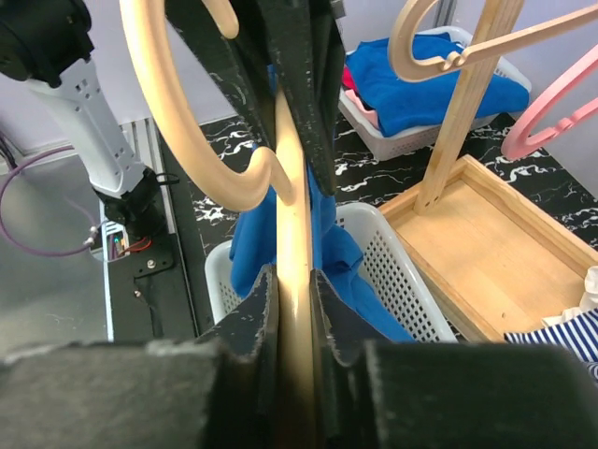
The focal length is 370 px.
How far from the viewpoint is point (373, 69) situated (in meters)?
0.715

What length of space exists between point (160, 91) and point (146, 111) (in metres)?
0.856

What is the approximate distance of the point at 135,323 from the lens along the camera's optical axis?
562 millimetres

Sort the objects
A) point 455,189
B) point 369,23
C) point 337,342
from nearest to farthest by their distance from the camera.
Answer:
1. point 337,342
2. point 455,189
3. point 369,23

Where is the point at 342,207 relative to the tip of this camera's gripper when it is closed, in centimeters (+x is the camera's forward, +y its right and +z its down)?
(39.7, 6.1, -5.1)

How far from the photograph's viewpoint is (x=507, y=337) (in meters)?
0.515

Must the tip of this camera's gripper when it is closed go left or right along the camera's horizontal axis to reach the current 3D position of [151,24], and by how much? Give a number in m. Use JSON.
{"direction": "left", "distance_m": 0.027}

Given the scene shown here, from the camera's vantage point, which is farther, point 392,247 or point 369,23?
point 369,23

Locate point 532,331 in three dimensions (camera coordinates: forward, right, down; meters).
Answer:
(0.517, 0.328, 0.147)

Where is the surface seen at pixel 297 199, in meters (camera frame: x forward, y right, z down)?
(0.140, -0.002, -0.011)

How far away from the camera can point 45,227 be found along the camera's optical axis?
0.678 meters

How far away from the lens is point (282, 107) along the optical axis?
0.160m

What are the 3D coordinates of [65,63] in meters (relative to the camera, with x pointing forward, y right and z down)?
(0.363, -0.238, -0.166)

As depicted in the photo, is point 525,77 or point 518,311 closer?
point 518,311

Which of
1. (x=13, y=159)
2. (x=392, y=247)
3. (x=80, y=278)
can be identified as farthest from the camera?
(x=13, y=159)

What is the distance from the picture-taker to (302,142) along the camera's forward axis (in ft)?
0.507

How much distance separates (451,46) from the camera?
2.491ft

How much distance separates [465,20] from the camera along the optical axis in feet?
2.708

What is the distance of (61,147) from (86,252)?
0.293m

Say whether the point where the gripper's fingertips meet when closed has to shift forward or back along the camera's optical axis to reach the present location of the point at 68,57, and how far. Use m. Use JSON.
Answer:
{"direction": "forward", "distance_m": 0.214}

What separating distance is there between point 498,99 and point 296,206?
653 mm

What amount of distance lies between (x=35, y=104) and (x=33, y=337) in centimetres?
45.6

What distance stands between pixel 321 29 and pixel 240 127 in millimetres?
676

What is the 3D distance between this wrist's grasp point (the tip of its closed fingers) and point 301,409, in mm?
58

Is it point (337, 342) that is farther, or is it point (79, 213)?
point (79, 213)

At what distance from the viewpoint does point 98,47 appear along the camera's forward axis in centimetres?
68.5

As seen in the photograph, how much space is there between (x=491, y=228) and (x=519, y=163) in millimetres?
189
